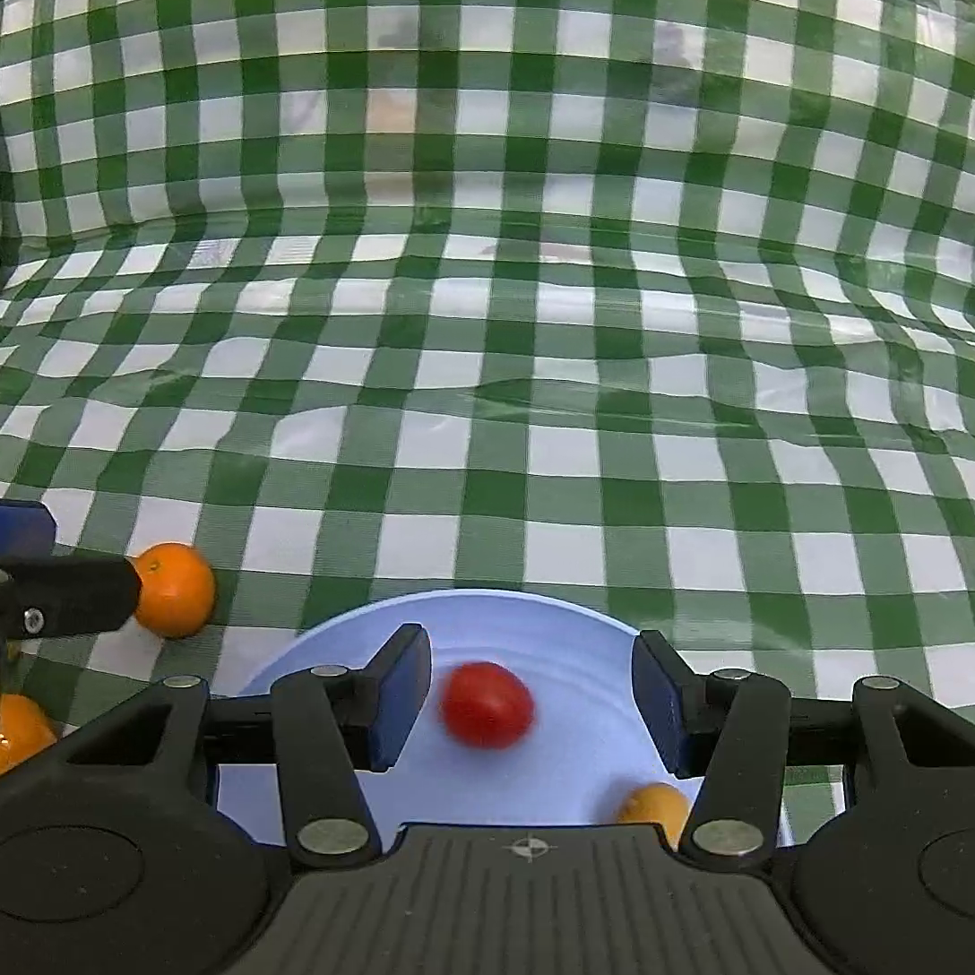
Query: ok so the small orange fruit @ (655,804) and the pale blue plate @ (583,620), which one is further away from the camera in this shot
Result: pale blue plate
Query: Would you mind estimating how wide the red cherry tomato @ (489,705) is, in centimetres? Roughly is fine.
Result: 3
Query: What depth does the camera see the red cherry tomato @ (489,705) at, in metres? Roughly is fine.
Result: 0.21
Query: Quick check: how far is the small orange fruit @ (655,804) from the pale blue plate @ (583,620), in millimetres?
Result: 71
